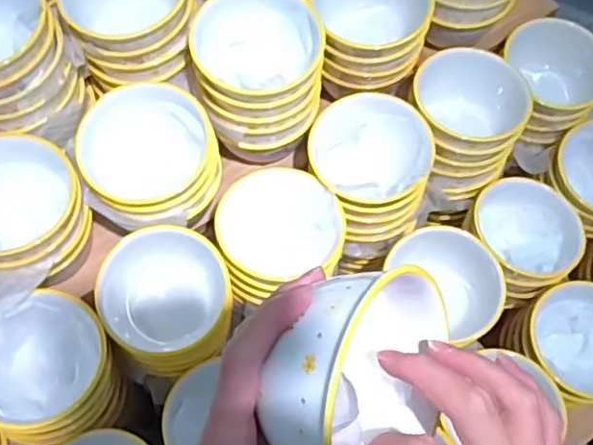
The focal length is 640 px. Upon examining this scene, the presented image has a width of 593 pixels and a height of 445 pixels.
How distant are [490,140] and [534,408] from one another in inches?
15.82

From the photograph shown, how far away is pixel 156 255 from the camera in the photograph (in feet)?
2.010

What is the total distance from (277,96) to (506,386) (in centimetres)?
33.8

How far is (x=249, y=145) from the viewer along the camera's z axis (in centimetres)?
62.2

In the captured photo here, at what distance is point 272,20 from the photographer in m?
0.593

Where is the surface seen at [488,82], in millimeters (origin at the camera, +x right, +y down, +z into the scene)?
(194, -142, 660)

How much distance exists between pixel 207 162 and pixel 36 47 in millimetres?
171

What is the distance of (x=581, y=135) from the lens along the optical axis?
73.9cm

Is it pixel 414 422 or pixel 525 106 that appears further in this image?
pixel 525 106

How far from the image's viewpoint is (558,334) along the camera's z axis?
0.686 m

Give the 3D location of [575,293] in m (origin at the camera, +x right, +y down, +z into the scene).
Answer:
(0.300, 0.077, 0.703)

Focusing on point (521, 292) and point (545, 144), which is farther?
point (545, 144)

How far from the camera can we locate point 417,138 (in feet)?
2.023

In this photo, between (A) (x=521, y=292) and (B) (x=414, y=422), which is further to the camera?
(A) (x=521, y=292)

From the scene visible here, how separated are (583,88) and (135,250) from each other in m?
0.523

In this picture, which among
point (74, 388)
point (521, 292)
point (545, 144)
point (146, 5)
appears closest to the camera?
point (74, 388)

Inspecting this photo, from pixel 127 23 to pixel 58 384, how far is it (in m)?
0.348

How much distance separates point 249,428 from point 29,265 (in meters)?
0.335

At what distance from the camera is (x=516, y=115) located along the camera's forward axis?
0.664 m

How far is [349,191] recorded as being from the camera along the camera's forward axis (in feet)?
1.966

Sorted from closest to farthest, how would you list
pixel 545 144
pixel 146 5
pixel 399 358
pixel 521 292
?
pixel 399 358 → pixel 146 5 → pixel 521 292 → pixel 545 144

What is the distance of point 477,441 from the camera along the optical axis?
0.290 m

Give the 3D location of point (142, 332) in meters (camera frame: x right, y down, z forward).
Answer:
(-0.147, 0.104, 0.606)
